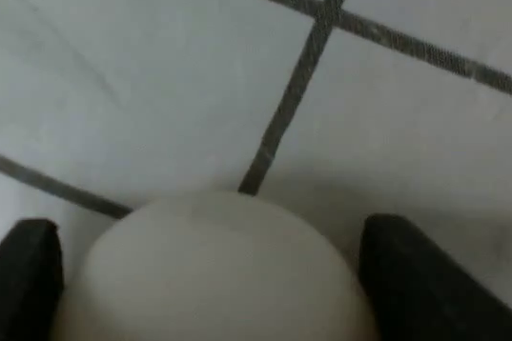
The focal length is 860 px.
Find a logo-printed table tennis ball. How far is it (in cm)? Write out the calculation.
Location: (214, 300)
Opposite edges: (66, 290), (361, 290)
Span in the image = 361 - 66 = 295 px
Real span ~ 3.4 cm
Distance from the camera = focal length * real span / span in the image = 860 * 3.4 / 295 = 9.9 cm
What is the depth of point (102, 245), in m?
0.102
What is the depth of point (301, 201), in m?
0.119
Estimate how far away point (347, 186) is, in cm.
11.8
